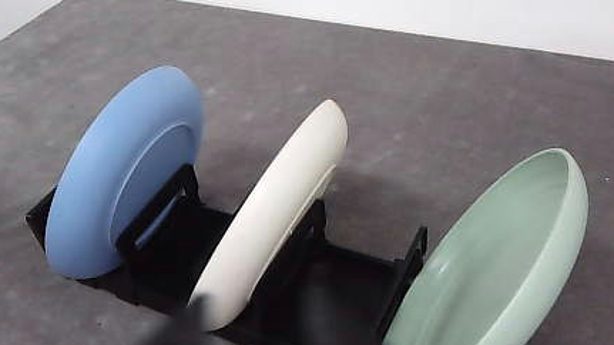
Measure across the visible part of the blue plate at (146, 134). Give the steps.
True size: about 18.6 cm
Edges: (51, 267), (189, 78)
Size in the image = sqrt((189 - 51)^2 + (267 - 78)^2) = 234 px
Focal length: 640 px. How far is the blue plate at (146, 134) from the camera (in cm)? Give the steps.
Distance = focal length * true size / size in the image = 640 * 18.6 / 234 = 50.9 cm
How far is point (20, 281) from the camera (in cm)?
61.7
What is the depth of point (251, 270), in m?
0.404
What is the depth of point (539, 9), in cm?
71.8
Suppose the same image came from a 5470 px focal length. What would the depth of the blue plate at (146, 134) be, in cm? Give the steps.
Distance = focal length * true size / size in the image = 5470 * 18.6 / 234 = 434.8 cm
